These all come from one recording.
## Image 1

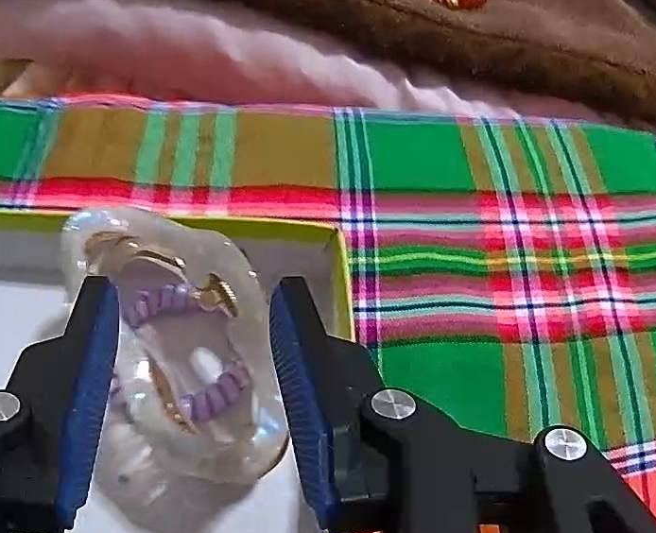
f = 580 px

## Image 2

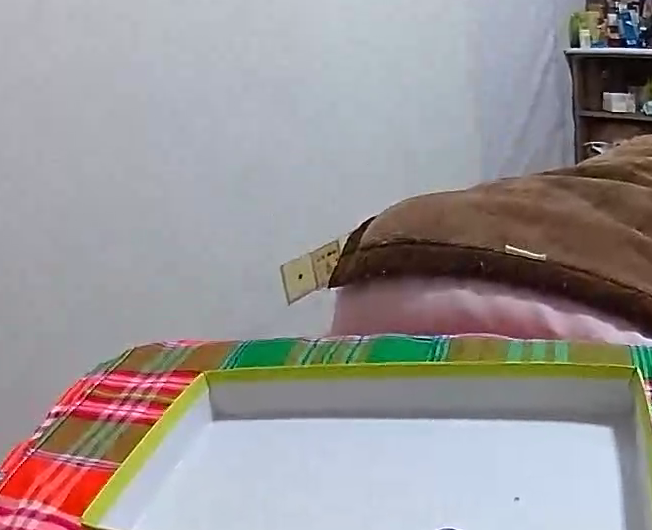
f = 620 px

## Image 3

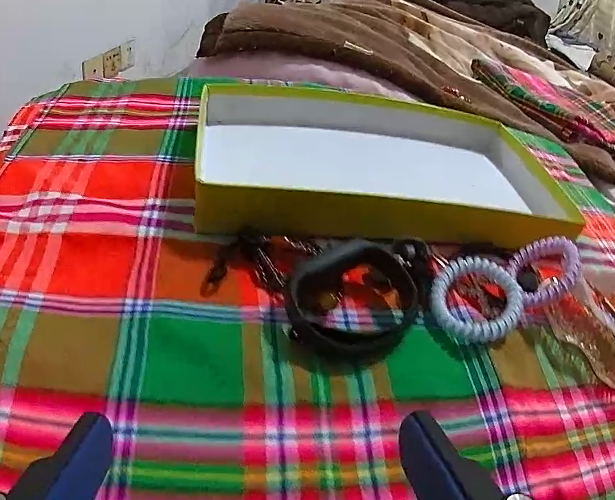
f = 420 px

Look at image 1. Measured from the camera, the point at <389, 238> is 22 centimeters away.
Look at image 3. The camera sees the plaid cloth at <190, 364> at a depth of 17 centimeters.
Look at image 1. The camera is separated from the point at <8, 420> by 7 centimeters.
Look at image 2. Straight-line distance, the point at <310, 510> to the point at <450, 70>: 159 centimeters.
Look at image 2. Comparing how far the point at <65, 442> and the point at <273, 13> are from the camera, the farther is the point at <273, 13>.
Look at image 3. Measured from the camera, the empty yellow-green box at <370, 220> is 24 centimeters away.
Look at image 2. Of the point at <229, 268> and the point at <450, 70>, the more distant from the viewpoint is the point at <450, 70>.
